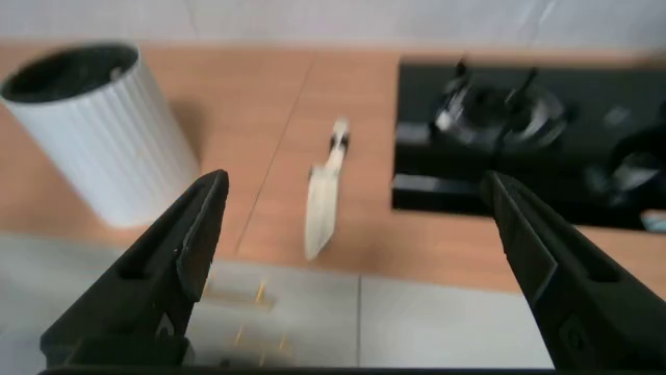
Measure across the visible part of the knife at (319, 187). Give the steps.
Physical size: about 4.3 cm
Opposite edges: (308, 186), (337, 191)
Size in pixels = sqrt((337 - 308)^2 + (191 - 186)^2) = 29 px
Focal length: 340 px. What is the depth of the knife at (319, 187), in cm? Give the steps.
Depth = focal length * physical size / size in pixels = 340 * 4.3 / 29 = 50.4 cm
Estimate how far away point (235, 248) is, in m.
0.460
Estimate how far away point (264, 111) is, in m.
0.661
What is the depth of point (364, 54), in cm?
79.3
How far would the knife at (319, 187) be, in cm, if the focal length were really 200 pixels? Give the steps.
Depth = focal length * physical size / size in pixels = 200 * 4.3 / 29 = 29.7 cm
